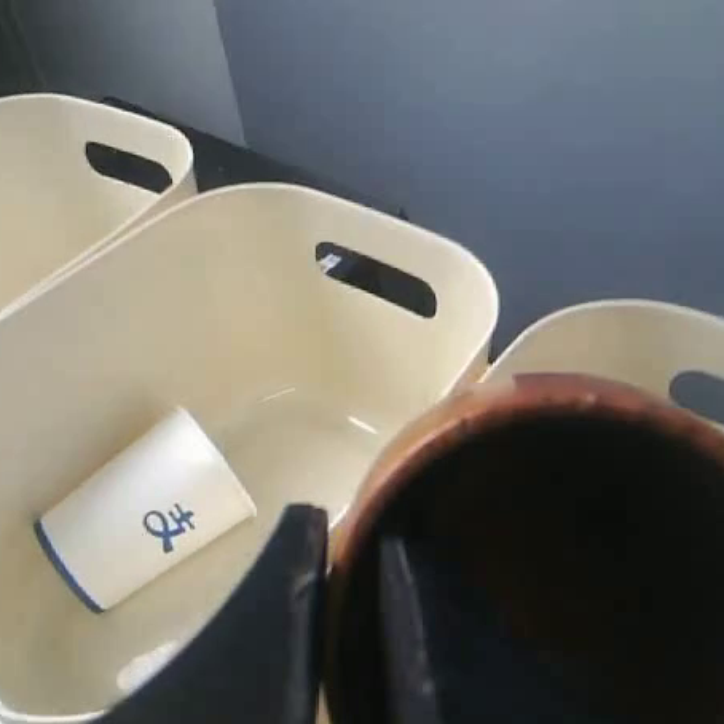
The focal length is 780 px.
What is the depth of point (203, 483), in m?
0.378
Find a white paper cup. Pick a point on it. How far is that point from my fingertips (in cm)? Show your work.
Where the fingertips would meet: at (353, 556), depth: about 12.0 cm
White paper cup: at (169, 495), depth: about 37.3 cm
Ahead = object depth - fingertip depth = 37.3 - 12.0 = 25.3 cm
Right of the fingertips: about -8.8 cm
Down from the fingertips: about 3.8 cm
Distance = sqrt(ahead^2 + right^2 + down^2) = sqrt(25.3^2 + (-8.8)^2 + 3.8^2) = 27.1 cm
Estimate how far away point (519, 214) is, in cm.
73.7
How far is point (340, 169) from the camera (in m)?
0.891
